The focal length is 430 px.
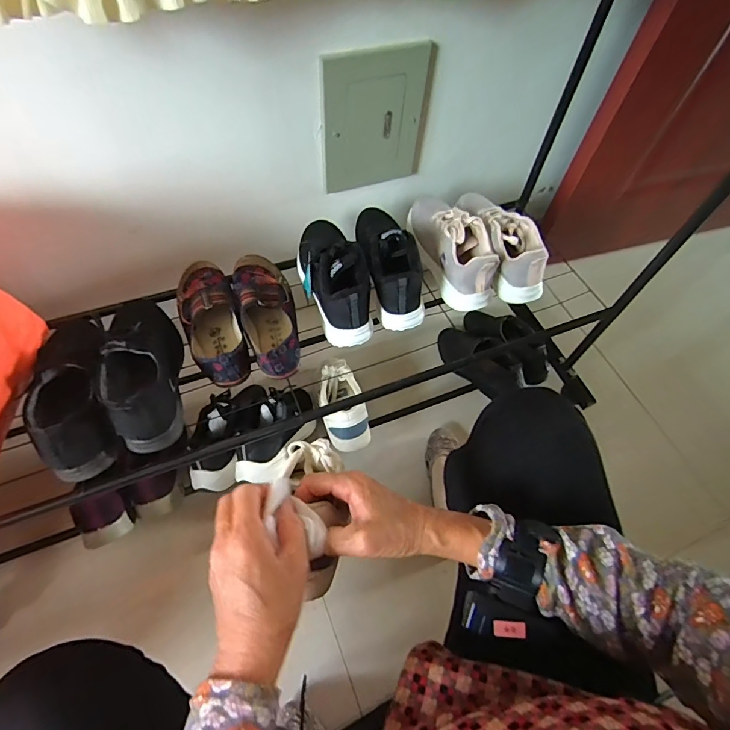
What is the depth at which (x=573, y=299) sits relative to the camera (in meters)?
1.097

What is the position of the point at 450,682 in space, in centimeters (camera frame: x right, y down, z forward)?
(6.8, 25.3, 34.5)

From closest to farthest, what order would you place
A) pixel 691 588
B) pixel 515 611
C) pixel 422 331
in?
pixel 691 588 < pixel 515 611 < pixel 422 331

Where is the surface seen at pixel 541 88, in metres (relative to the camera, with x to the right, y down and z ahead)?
(0.296, -0.463, 0.726)

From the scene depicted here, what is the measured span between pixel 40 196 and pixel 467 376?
78.9 cm

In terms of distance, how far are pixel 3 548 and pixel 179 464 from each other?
14.68 inches

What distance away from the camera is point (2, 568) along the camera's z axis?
0.748 metres

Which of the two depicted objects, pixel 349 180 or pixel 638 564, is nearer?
pixel 638 564

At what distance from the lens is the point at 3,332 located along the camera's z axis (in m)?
0.527

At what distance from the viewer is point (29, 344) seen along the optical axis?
59.0cm

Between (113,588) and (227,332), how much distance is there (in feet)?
1.910

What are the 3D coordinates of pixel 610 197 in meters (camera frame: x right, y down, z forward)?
(0.629, -0.430, 1.111)

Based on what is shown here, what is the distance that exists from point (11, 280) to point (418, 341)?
79.6cm

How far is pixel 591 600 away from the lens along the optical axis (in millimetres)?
324

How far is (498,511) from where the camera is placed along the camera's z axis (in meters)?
0.360

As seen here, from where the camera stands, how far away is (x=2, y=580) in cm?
74.6

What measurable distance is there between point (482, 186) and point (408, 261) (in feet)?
1.107

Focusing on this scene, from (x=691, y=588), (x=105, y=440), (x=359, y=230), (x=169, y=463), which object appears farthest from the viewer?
(x=359, y=230)

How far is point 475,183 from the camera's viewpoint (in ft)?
2.944

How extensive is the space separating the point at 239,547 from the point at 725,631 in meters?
0.311

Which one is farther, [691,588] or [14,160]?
[14,160]

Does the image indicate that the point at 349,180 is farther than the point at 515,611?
Yes

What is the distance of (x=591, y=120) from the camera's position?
86.7cm
